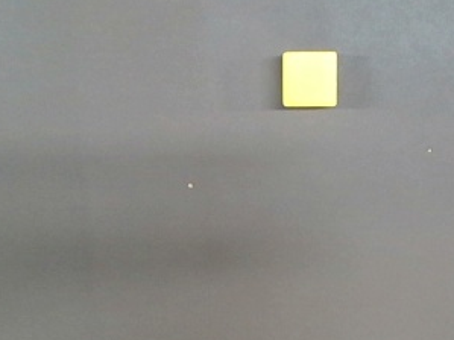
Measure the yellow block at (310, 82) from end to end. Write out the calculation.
Real span: about 4.9 cm
Opposite edges: (310, 52), (310, 107)
Apparent span = 107 - 52 = 55 px
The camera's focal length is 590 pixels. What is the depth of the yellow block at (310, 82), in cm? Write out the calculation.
Distance from the camera = focal length * real span / apparent span = 590 * 4.9 / 55 = 52.6 cm
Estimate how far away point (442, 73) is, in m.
0.576
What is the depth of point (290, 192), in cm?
60.1
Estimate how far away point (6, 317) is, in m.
0.630
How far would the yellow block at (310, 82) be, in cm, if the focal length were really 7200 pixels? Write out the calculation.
Distance from the camera = focal length * real span / apparent span = 7200 * 4.9 / 55 = 641.5 cm
